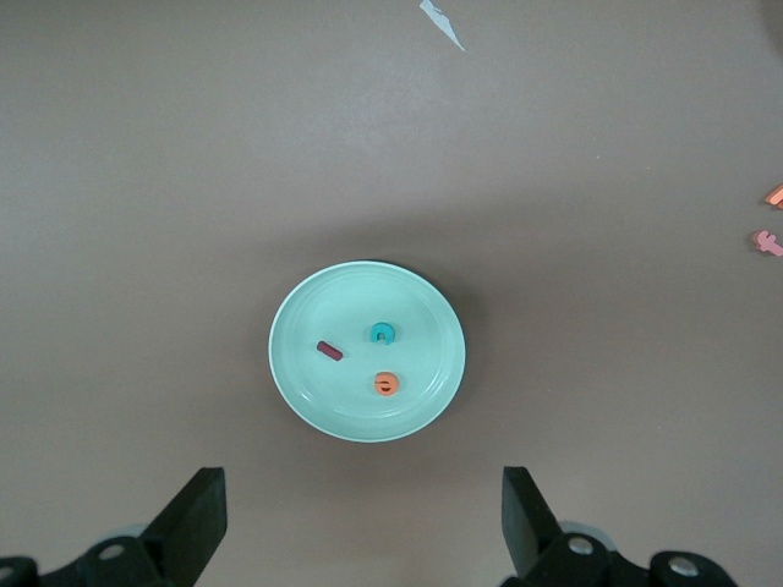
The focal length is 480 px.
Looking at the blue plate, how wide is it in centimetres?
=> 19.8
